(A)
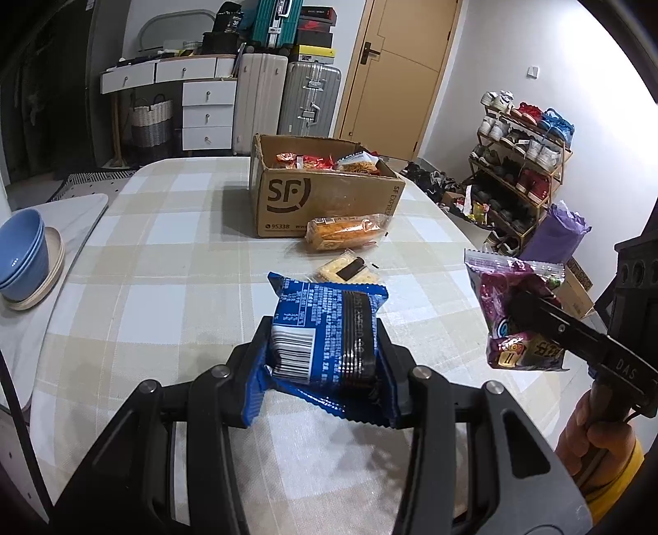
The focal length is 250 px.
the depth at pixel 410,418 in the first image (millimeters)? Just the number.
66

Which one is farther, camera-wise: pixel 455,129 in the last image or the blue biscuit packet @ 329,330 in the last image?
pixel 455,129 in the last image

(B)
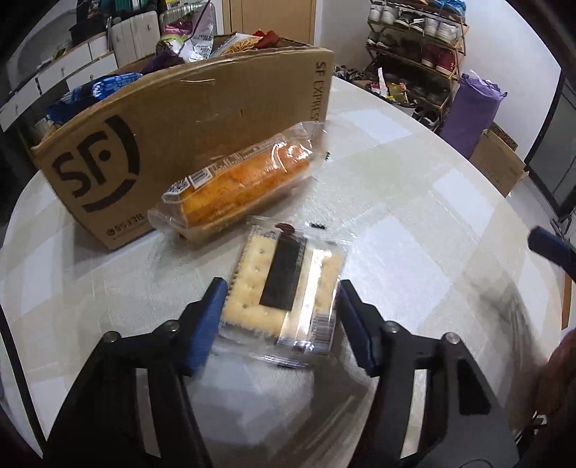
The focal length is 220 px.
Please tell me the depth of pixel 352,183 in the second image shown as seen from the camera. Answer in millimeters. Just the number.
212

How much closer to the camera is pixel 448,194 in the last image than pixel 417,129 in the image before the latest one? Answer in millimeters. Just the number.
2813

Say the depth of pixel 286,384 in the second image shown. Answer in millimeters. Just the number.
112

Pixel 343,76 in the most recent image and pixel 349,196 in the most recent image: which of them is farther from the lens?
pixel 343,76 in the most recent image

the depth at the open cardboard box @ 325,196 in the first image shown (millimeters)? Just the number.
396

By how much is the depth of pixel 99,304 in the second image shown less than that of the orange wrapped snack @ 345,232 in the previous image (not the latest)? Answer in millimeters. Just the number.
282

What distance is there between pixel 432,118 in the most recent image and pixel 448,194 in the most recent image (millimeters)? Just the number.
2013

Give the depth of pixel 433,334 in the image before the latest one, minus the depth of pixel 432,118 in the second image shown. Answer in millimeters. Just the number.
-1141

